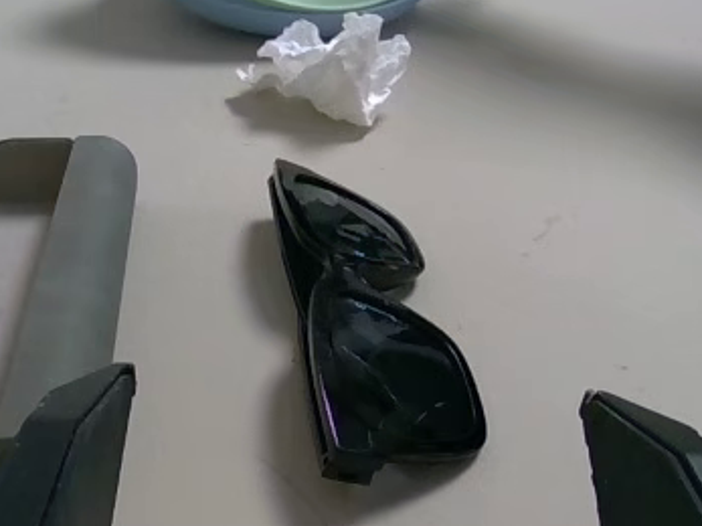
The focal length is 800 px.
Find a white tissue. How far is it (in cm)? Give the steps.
Position in the image: (344, 73)
Opposite edges: (276, 38), (394, 81)
Apparent size = sqrt((394 - 276)^2 + (81 - 38)^2) = 126 px
True size ≈ 5.9 cm
Depth = focal length * true size / apparent size = 800 * 5.9 / 126 = 37.5 cm
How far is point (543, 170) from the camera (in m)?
0.348
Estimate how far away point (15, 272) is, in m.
0.281
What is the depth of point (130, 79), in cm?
40.9
